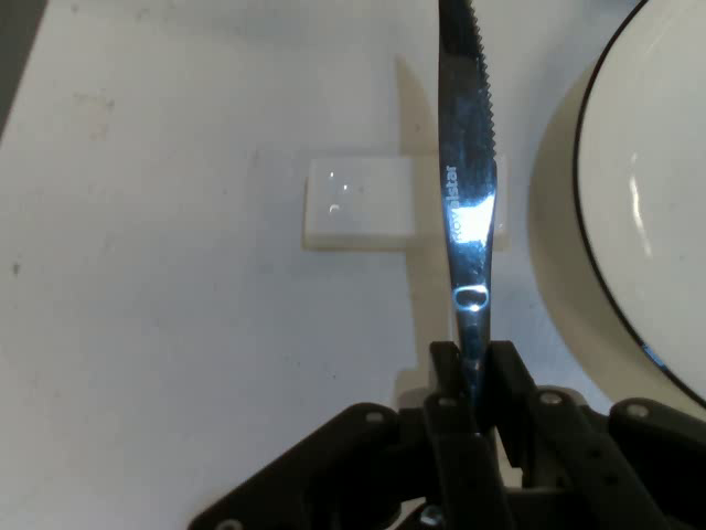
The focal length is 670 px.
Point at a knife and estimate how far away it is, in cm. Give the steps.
Location: (466, 166)
Edge pixels: (443, 203), (494, 200)
Size in the image = √((494 − 443)² + (203 − 200)²) = 51 px
Real size ≈ 1.3 cm
Depth = focal length × real size ÷ size in the image = 670 × 1.3 ÷ 51 = 17.1 cm
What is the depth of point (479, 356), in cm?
17.1
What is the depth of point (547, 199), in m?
0.251
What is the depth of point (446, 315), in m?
0.246
